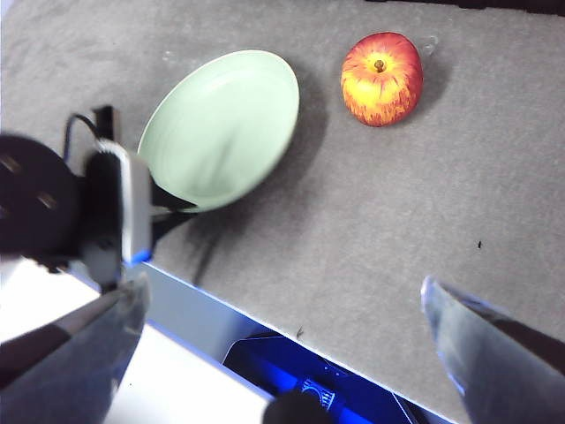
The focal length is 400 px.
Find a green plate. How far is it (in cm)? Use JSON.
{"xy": [222, 124], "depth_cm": 45.2}
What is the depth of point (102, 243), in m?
0.25
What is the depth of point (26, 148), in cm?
21.5
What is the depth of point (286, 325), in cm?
34.6
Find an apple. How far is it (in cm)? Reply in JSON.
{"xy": [381, 79], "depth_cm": 32.0}
